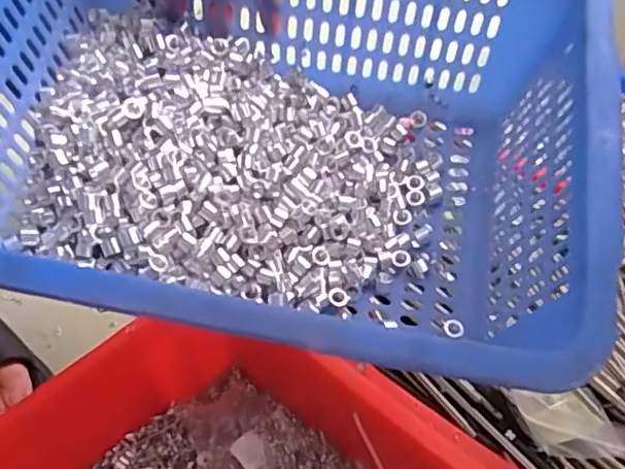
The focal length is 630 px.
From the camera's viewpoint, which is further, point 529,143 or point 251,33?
point 251,33

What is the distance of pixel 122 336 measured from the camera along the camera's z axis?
51.0cm

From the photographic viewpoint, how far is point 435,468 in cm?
48.9

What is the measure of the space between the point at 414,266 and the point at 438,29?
154 mm

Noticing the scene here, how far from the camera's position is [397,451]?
0.492 m

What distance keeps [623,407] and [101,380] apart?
1.303ft

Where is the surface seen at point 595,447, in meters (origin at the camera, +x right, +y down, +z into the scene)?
(0.191, 0.144, 0.406)

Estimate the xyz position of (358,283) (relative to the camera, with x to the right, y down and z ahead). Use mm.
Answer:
(29, 32, 391)

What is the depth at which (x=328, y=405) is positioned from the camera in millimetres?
544

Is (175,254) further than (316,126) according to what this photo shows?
No

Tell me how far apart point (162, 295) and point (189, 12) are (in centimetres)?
23.8

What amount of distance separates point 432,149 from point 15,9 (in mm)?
269

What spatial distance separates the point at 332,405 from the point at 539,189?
0.279 metres

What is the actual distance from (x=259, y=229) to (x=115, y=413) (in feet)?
0.794

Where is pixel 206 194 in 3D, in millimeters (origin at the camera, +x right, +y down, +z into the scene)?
(-64, -23, 388)

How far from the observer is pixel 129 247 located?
363 mm

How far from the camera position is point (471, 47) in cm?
42.5

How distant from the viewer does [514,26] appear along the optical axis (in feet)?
1.342

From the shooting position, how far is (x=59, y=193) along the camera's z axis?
377 mm

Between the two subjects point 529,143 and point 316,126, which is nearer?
point 529,143

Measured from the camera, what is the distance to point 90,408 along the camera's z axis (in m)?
0.504
